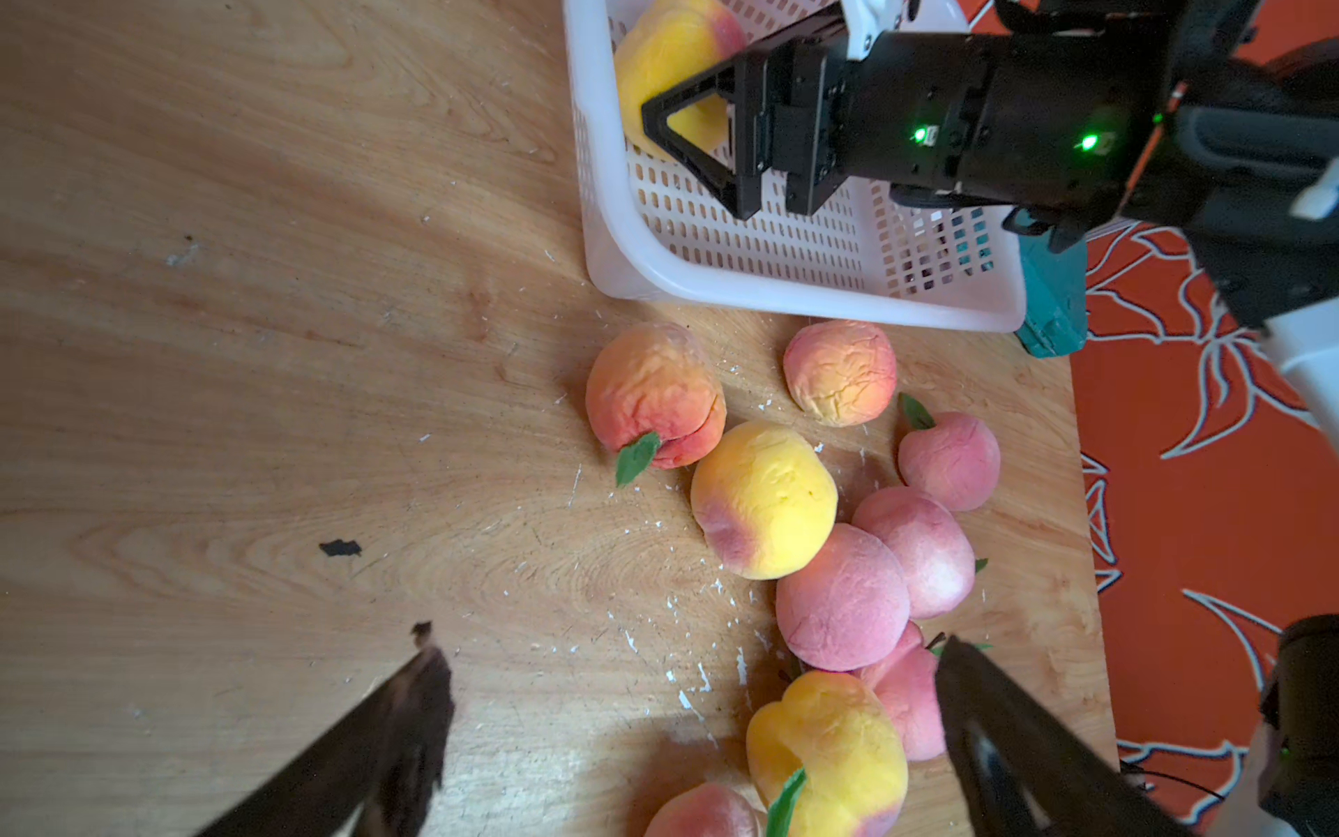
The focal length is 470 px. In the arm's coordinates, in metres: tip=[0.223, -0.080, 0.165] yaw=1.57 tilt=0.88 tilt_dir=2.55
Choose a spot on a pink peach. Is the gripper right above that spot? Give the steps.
Pink peach: pixel (899, 515)
Going straight down, the gripper lands at: (496, 587)
Gap right in the picture ≈ 0.239 m
Gap up in the picture ≈ 0.030 m
Picture right, in the arm's axes = (cos(yaw), sin(yaw)) = (cos(1.57), sin(1.57)) = (0.001, 1.000)
Picture up, in the arm's axes = (-sin(yaw), cos(yaw)) = (-1.000, 0.001)
Move = gap right * picture right + gap up * picture up = 0.239 * (0.001, 1.000) + 0.030 * (-1.000, 0.001) = (-0.030, 0.239) m
Target = tip + move = (0.223, -0.080) + (-0.030, 0.239) = (0.193, 0.159) m
Length of the move = sqrt((-0.030)^2 + 0.239^2) = 0.241 m
Lined up (within 0.02 m)? 0.241 >= 0.02, so no
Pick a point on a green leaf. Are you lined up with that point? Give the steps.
Green leaf: pixel (634, 457)
Going straight down, the gripper lands at: (496, 587)
Gap right in the picture ≈ 0.052 m
Gap up in the picture ≈ 0.056 m
Picture right, in the arm's axes = (cos(yaw), sin(yaw)) = (cos(1.57), sin(1.57)) = (0.001, 1.000)
Picture up, in the arm's axes = (-sin(yaw), cos(yaw)) = (-1.000, 0.001)
Move = gap right * picture right + gap up * picture up = 0.052 * (0.001, 1.000) + 0.056 * (-1.000, 0.001) = (-0.056, 0.052) m
Target = tip + move = (0.223, -0.080) + (-0.056, 0.052) = (0.167, -0.028) m
Length of the move = sqrt((-0.056)^2 + 0.052^2) = 0.076 m
Lined up (within 0.02 m)? 0.076 >= 0.02, so no
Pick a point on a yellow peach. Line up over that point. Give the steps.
Yellow peach: pixel (764, 489)
Going straight down, the gripper lands at: (496, 587)
Gap right in the picture ≈ 0.108 m
Gap up in the picture ≈ 0.042 m
Picture right, in the arm's axes = (cos(yaw), sin(yaw)) = (cos(1.57), sin(1.57)) = (0.001, 1.000)
Picture up, in the arm's axes = (-sin(yaw), cos(yaw)) = (-1.000, 0.001)
Move = gap right * picture right + gap up * picture up = 0.108 * (0.001, 1.000) + 0.042 * (-1.000, 0.001) = (-0.042, 0.108) m
Target = tip + move = (0.223, -0.080) + (-0.042, 0.108) = (0.181, 0.028) m
Length of the move = sqrt((-0.042)^2 + 0.108^2) = 0.116 m
Already lined up (within 0.02 m)? 0.116 >= 0.02, so no
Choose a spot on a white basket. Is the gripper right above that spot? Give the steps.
White basket: pixel (872, 259)
Going straight down, the gripper lands at: (496, 587)
Gap right in the picture ≈ 0.300 m
Gap up in the picture ≈ 0.240 m
Picture right, in the arm's axes = (cos(yaw), sin(yaw)) = (cos(1.57), sin(1.57)) = (0.001, 1.000)
Picture up, in the arm's axes = (-sin(yaw), cos(yaw)) = (-1.000, 0.001)
Move = gap right * picture right + gap up * picture up = 0.300 * (0.001, 1.000) + 0.240 * (-1.000, 0.001) = (-0.240, 0.300) m
Target = tip + move = (0.223, -0.080) + (-0.240, 0.300) = (-0.017, 0.220) m
Length of the move = sqrt((-0.240)^2 + 0.300^2) = 0.384 m
Lined up (within 0.02 m)? 0.384 >= 0.02, so no
